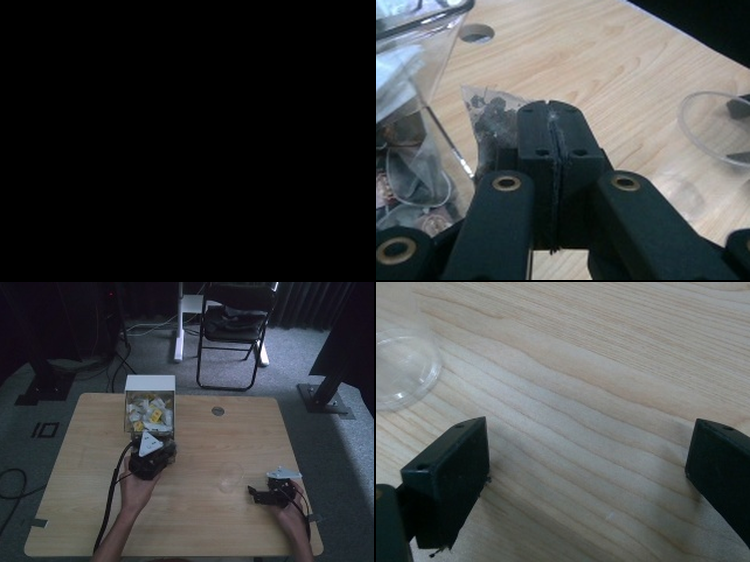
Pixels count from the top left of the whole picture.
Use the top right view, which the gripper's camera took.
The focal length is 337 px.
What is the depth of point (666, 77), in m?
0.414
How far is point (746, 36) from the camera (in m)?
1.134
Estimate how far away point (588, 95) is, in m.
0.383
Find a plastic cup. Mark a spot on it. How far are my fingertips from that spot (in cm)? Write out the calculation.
Where the fingertips would meet: pixel (543, 141), depth ≈ 11.4 cm
Plastic cup: pixel (733, 128), depth ≈ 25.4 cm
Forward = object depth - fingertip depth = 25.4 - 11.4 = 14.0 cm
Right of the fingertips ≈ 15.7 cm
Down from the fingertips ≈ 0.0 cm
Straight-line distance = √(forward² + right² + down²) = √(14.0² + 15.7² + 0.0²) = 21.0 cm
